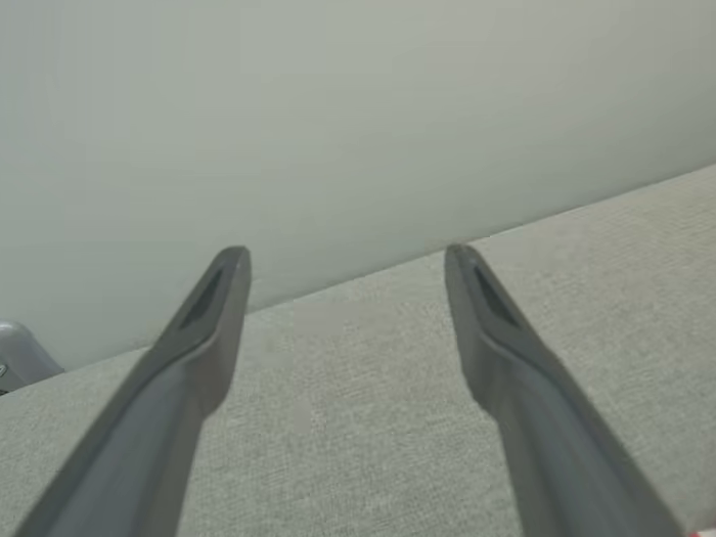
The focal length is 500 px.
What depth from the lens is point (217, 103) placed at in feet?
1.39

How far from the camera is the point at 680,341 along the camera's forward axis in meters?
0.26

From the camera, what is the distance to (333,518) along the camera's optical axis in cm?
22.2

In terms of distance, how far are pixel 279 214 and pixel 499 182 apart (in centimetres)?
24.7

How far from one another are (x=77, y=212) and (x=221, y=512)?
0.35 m

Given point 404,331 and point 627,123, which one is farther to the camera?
point 627,123

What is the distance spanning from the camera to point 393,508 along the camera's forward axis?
0.22 m

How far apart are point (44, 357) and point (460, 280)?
635 millimetres

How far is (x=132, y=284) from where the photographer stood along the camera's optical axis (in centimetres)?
53.7

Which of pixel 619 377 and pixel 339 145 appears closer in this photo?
pixel 619 377

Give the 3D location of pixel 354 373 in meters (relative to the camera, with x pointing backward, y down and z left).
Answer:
(-0.279, 0.057, 0.002)

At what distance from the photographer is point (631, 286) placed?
29.8cm

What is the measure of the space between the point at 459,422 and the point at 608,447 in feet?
0.62

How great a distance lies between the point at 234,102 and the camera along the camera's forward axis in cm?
42.7

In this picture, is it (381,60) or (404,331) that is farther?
(381,60)

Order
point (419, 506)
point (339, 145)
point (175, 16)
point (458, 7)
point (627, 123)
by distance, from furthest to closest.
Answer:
1. point (627, 123)
2. point (339, 145)
3. point (458, 7)
4. point (175, 16)
5. point (419, 506)

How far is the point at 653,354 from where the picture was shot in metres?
0.26

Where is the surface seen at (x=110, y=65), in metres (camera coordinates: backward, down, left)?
(-0.381, -0.165, 0.201)

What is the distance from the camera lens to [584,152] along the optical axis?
0.56 m

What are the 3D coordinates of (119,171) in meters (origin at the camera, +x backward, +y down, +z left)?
(-0.444, -0.090, 0.222)

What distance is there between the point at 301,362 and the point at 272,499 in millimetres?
79

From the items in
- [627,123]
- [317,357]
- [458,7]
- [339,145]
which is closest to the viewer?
[317,357]

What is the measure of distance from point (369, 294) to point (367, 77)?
0.22m
